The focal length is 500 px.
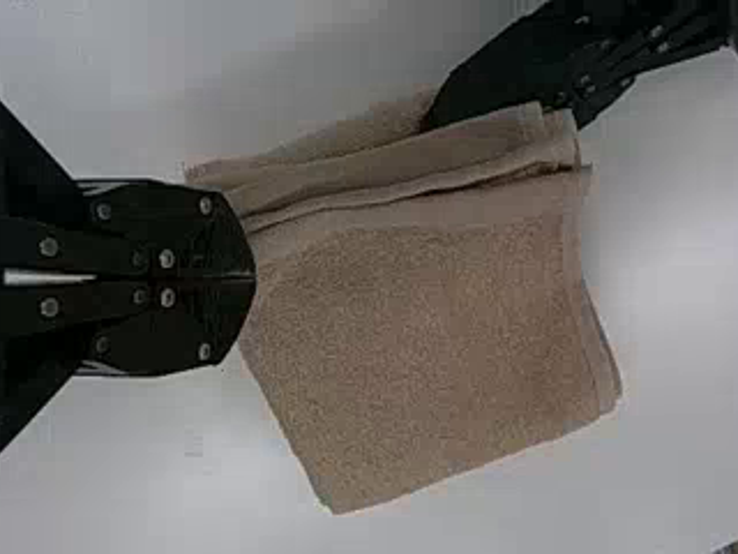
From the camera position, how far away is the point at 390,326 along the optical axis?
9.72 inches

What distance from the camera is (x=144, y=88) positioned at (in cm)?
22.2

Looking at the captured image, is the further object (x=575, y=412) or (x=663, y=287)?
(x=663, y=287)

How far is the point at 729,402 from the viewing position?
13.55 inches

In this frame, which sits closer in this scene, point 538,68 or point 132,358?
point 132,358

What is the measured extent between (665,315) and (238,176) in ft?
0.88

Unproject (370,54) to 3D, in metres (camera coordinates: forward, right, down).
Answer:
(0.224, 0.001, -0.099)

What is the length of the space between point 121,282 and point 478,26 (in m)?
0.18

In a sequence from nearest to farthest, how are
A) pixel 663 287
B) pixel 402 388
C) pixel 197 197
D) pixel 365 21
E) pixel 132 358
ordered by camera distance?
1. pixel 132 358
2. pixel 197 197
3. pixel 365 21
4. pixel 402 388
5. pixel 663 287

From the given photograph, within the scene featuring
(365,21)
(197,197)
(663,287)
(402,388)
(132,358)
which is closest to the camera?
(132,358)

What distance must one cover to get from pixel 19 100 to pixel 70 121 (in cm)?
1.9

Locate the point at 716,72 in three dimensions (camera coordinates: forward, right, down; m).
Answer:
(0.241, 0.181, -0.107)

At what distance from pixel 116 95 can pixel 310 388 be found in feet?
0.51

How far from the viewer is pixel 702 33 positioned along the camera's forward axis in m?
0.17

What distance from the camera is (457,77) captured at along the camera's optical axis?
20.0cm

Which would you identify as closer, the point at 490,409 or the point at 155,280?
the point at 155,280

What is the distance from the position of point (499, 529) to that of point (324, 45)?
0.35 meters

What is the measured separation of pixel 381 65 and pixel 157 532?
0.31 meters

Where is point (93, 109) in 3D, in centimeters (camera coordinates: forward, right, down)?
(22.4, -11.6, -7.1)

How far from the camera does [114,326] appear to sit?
13.6 centimetres

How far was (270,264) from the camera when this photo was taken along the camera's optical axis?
22.1 cm

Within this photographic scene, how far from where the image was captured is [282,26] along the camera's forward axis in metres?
0.22

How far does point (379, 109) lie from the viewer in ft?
0.75
